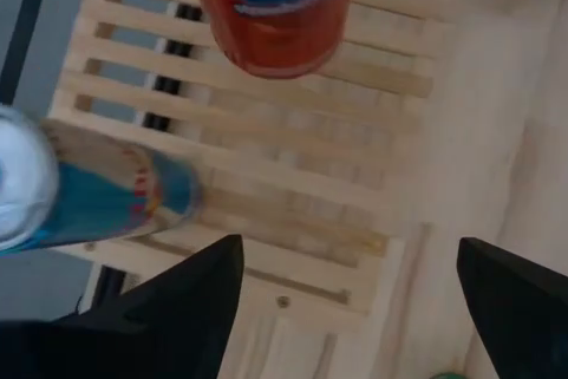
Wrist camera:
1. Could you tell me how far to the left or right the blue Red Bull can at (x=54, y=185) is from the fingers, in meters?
0.100 m left.
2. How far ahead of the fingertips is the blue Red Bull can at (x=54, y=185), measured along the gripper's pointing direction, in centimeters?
2.2 cm.
